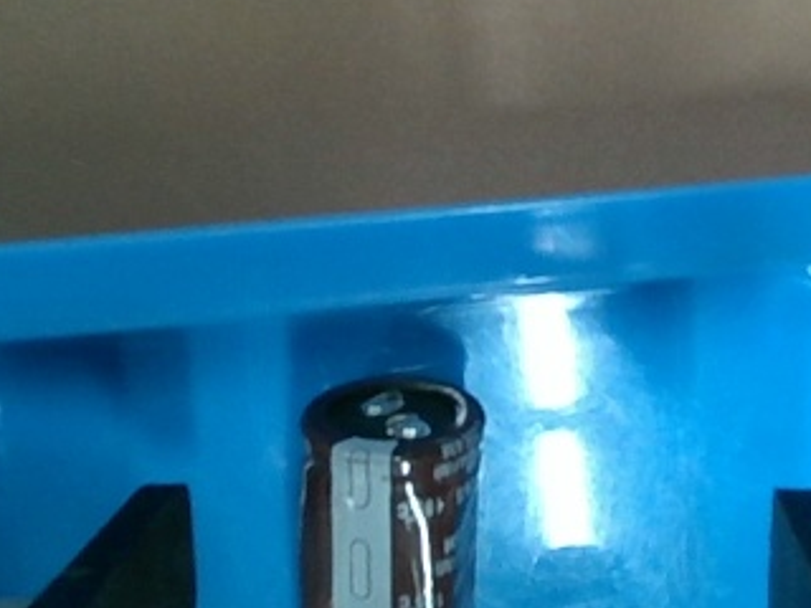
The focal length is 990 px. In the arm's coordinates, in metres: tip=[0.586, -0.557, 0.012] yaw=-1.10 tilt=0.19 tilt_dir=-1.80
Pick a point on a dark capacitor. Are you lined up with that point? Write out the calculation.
Dark capacitor: at (391, 571)
Going straight down, the gripper lands at: (481, 544)
Offset right in the picture: about -0.015 m
Offset up in the picture: about 0.004 m
Picture right, in the arm's axes = (cos(yaw), sin(yaw)) = (cos(-1.10), sin(-1.10)) = (0.454, -0.891)
Picture up, in the arm's axes = (-sin(yaw), cos(yaw)) = (0.891, 0.454)
Move = offset right * picture right + offset up * picture up = -0.015 * (0.454, -0.891) + 0.004 * (0.891, 0.454) = (-0.003, 0.015) m
Target = tip + move = (0.586, -0.557) + (-0.003, 0.015) = (0.583, -0.542) m
Length of the move = sqrt((-0.003)^2 + 0.015^2) = 0.015 m
Lined up (within 0.02 m)? 0.015 < 0.02, so yes
